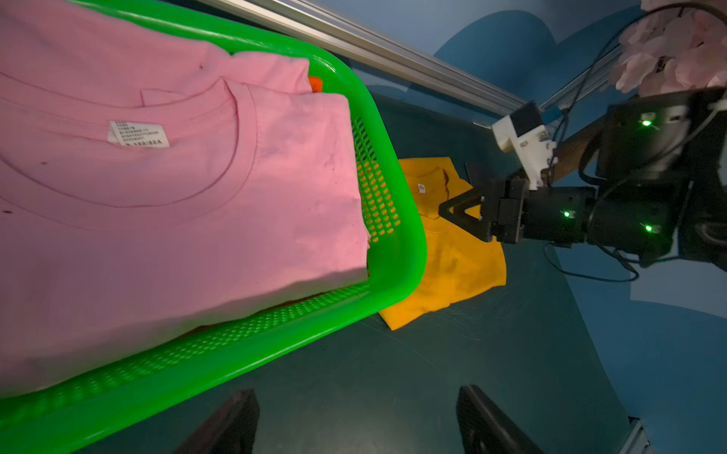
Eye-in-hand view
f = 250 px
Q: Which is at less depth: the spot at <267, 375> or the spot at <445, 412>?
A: the spot at <267, 375>
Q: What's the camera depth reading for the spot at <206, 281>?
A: 19.3cm
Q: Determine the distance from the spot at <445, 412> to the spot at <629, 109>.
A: 34.8cm
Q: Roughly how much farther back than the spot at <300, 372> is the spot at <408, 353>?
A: 6.7cm
